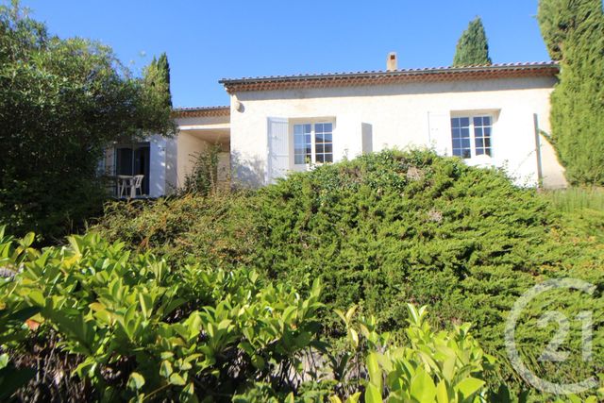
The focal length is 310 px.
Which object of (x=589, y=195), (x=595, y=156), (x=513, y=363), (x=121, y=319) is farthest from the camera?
(x=595, y=156)

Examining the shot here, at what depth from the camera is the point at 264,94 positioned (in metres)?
10.2

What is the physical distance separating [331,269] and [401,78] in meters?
8.28

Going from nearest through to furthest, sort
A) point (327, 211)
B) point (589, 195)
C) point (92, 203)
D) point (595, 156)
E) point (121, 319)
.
point (121, 319), point (327, 211), point (589, 195), point (92, 203), point (595, 156)

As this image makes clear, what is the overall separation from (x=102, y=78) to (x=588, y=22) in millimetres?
13587

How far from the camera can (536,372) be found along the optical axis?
258cm

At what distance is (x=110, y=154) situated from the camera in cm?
1215

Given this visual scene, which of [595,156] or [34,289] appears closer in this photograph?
[34,289]

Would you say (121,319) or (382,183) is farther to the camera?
(382,183)

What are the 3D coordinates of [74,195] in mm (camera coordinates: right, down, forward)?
(-4738, -118, 6535)

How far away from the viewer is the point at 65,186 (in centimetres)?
660

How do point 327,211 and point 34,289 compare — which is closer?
point 34,289

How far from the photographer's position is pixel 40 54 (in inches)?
263

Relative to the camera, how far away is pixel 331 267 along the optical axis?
341cm

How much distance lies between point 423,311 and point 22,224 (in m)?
7.24

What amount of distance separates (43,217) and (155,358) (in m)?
6.76

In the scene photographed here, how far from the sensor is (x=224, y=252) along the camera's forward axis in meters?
4.20

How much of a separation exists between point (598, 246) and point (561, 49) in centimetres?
962

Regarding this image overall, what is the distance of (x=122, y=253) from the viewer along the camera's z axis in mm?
2027

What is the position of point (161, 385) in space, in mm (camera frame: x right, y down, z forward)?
(-457, 600, 1025)

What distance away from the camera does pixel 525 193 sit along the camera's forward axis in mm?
3596

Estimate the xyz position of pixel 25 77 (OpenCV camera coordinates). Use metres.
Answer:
(-5.46, -2.45, 6.22)

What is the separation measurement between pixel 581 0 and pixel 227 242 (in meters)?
12.5
